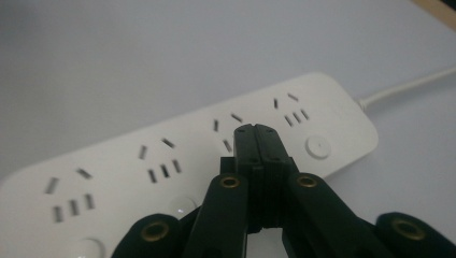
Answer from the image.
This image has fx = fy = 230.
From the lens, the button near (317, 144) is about 14 cm away.
